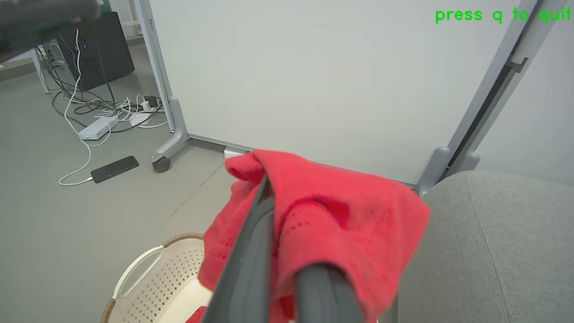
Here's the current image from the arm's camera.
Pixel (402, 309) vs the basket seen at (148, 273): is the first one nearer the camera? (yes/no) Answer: yes
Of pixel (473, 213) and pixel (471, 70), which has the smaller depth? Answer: pixel (473, 213)
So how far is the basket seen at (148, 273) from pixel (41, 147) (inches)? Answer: 41.6
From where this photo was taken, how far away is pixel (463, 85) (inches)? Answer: 20.4
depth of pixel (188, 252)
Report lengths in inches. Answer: 19.0
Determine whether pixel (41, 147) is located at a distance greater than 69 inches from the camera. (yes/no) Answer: no
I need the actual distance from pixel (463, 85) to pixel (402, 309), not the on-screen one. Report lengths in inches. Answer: 20.6
